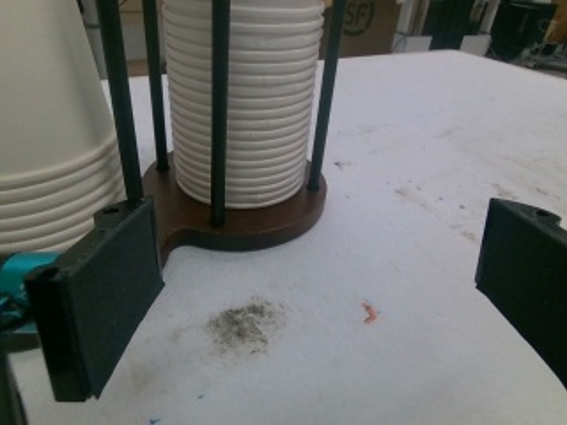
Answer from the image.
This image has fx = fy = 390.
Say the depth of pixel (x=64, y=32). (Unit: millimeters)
About 125 mm
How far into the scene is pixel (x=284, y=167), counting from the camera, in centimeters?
About 20.0 cm
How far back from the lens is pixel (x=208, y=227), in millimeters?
About 188 mm
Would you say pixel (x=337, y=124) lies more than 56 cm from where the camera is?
No
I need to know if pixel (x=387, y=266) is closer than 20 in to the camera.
Yes
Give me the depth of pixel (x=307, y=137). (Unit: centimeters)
About 21.0 cm
